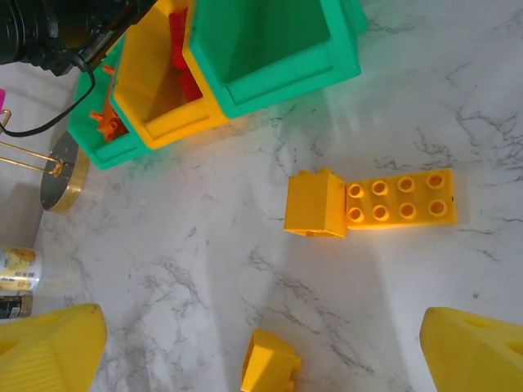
Question: Suppose the flat yellow lego at 402,200 and the yellow cube lego at 315,204 trade spots. Would the flat yellow lego at 402,200 then be the one farther left in the image?
Answer: yes

Question: If every pixel's x is replaced by image width minus x, does the yellow cube lego at 315,204 then sit to the right or left of the flat yellow lego at 402,200?
Answer: right

